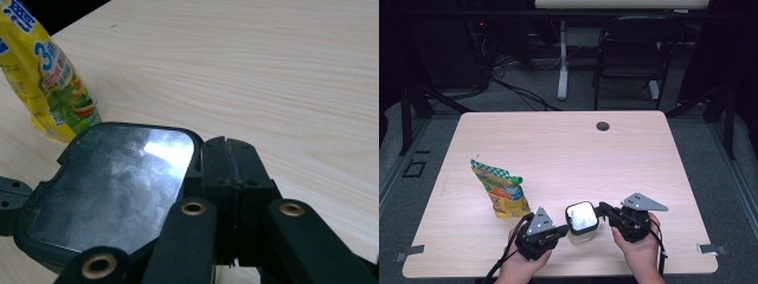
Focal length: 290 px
> Quick one: depth of the lid seen at (x=109, y=184)?
12.9 cm
> Quick one: depth of the spot at (x=371, y=249)?
16.8 cm
> Quick one: depth of the spot at (x=53, y=241)?
10.8 cm
> Quick one: depth of the spot at (x=3, y=129)?
35.0 cm
> Quick one: depth of the spot at (x=328, y=160)?
21.8 cm
> Quick one: depth of the spot at (x=182, y=85)?
33.1 cm
